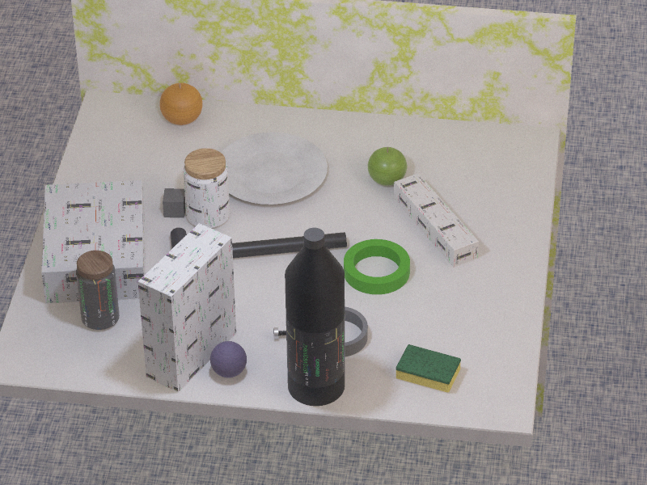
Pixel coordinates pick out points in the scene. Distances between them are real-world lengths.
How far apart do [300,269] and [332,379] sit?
217 mm

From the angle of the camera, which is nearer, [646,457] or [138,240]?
[138,240]

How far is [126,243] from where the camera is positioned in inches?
137.26

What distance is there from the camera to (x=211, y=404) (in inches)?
130.53

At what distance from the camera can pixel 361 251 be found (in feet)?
11.620

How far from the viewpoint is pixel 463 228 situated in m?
3.554

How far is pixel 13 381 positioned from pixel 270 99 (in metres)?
0.788

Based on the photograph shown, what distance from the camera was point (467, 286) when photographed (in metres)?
3.506

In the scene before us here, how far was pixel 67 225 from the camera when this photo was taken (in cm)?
352.0

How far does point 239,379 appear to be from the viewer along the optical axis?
10.999 ft

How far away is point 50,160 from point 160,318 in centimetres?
172.2

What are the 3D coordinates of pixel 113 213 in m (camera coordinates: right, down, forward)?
(-0.342, -0.047, 3.541)

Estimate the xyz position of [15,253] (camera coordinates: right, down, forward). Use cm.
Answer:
(-66.2, 2.3, 466.6)

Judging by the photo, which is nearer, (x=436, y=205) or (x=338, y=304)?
(x=338, y=304)

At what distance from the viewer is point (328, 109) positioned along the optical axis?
3.851m

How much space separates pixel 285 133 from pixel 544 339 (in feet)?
2.364

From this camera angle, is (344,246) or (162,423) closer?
(344,246)
